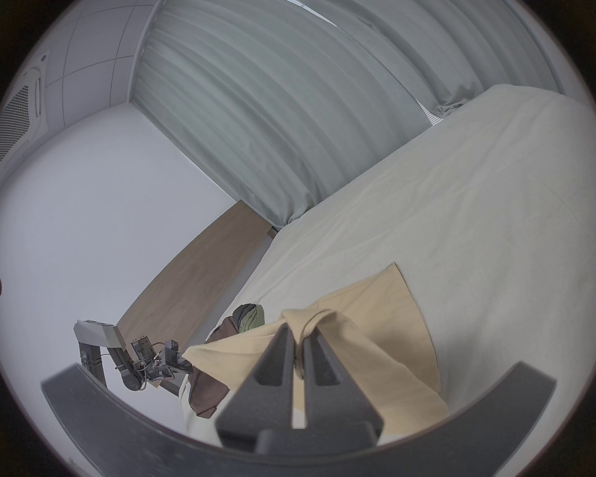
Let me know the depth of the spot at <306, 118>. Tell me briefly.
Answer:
Relative to the camera, the spot at <306, 118> sits at a depth of 84.6 cm.
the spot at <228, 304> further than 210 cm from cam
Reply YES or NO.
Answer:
NO.
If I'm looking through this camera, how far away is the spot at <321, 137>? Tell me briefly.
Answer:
The spot at <321, 137> has a depth from the camera of 90.5 cm.
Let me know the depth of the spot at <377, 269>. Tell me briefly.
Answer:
From the lens, the spot at <377, 269> is about 32.2 cm away.
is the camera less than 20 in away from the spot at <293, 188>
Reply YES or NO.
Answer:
NO.
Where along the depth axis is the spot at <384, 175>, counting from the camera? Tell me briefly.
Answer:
The spot at <384, 175> is at a depth of 64.8 cm.
